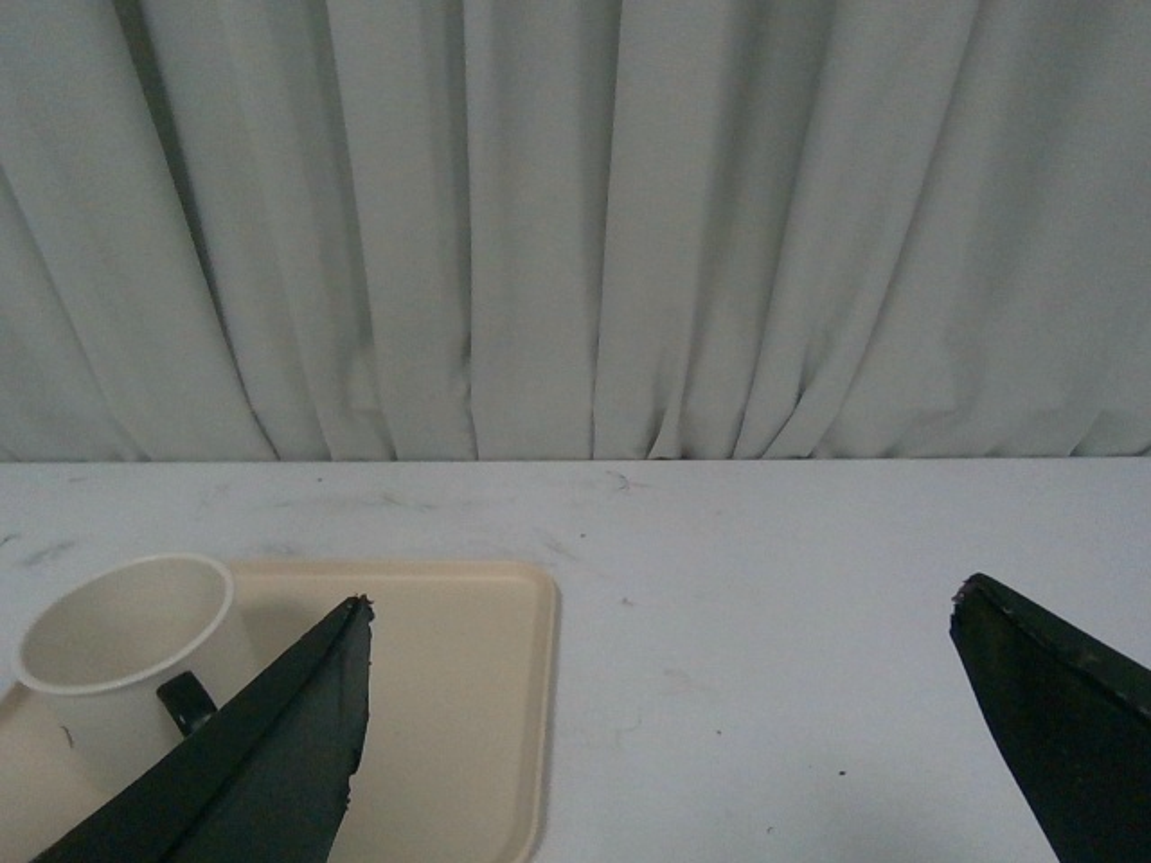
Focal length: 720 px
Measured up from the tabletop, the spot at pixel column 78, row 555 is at 0.00m.
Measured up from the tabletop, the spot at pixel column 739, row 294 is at 0.16m.
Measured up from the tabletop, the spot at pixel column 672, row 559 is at 0.00m.
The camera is 0.33m above the tabletop.
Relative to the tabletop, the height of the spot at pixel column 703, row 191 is 0.24m.
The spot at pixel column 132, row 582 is 0.08m above the tabletop.
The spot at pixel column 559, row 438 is 0.03m above the tabletop.
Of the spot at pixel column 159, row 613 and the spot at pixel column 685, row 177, the spot at pixel column 159, row 613 is lower.
